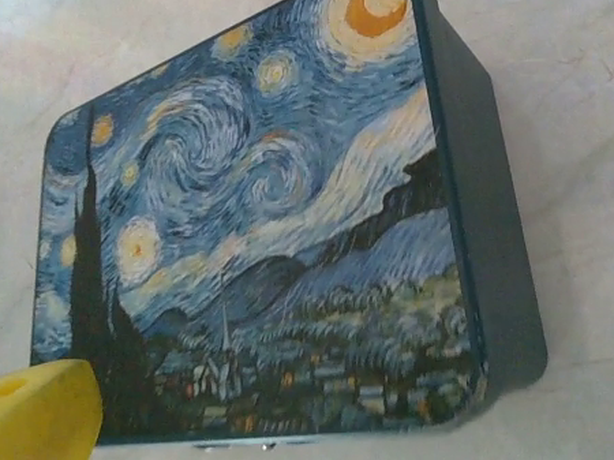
Prompt: Measure the sideways offset of the tin lid located at (254, 210) from the jaws. Round it. Answer in a sentence.
Response: With respect to the gripper tips, the lateral displacement of the tin lid located at (254, 210) is 3 cm to the left.

Prompt: What's the approach-axis offset to the tin lid located at (254, 210) from the fingertips? Round it. Answer in a sentence.
Response: To be level with the tin lid located at (254, 210), the gripper must still advance 7 cm.

